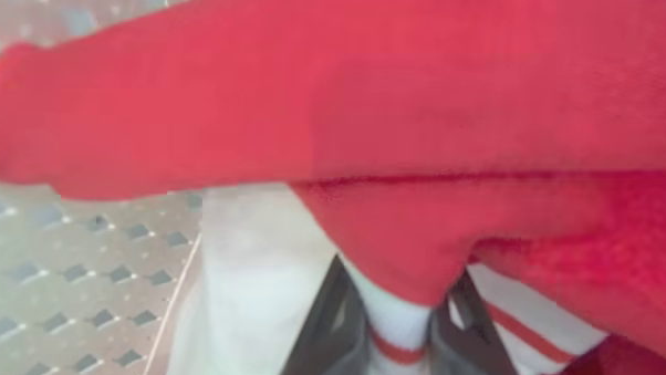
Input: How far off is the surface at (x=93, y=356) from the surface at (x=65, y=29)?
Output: 3.6 in
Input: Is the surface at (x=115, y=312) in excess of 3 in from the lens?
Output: yes
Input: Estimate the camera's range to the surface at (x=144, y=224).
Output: 6.3 in
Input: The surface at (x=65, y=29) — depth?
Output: 4.5 in
